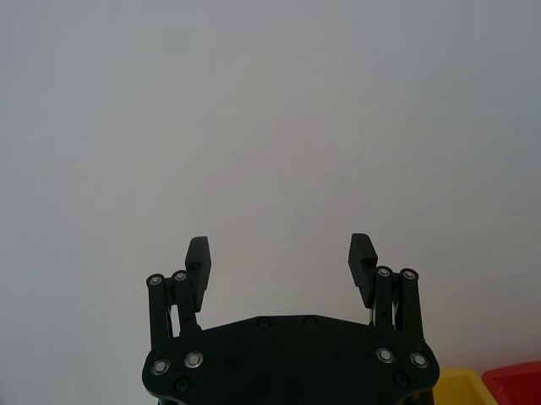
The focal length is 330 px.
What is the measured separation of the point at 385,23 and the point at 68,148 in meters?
0.350

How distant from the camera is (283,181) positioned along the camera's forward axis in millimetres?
362

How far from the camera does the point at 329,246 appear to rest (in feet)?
1.245

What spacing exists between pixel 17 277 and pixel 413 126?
0.487 metres

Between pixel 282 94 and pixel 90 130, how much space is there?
20.7cm

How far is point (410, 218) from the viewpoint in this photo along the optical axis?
371 millimetres

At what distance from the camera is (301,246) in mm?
380

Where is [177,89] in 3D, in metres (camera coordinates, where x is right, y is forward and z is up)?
(-0.094, 0.337, 0.117)

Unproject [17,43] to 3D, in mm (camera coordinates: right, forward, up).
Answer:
(-251, 327, 160)

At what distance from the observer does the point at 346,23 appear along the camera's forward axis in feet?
1.046

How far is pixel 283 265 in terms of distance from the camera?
385mm

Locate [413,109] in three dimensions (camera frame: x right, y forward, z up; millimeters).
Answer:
(149, 341, 98)

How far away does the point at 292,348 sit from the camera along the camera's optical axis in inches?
4.17

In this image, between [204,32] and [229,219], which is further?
[229,219]

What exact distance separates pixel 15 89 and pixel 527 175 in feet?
1.807

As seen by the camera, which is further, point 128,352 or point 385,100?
point 128,352

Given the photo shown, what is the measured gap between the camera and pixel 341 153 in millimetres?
353

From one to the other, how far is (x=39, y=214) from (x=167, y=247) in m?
0.151

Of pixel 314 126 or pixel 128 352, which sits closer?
pixel 314 126

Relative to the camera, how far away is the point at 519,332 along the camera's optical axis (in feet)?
1.289

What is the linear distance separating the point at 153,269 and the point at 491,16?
0.441 metres
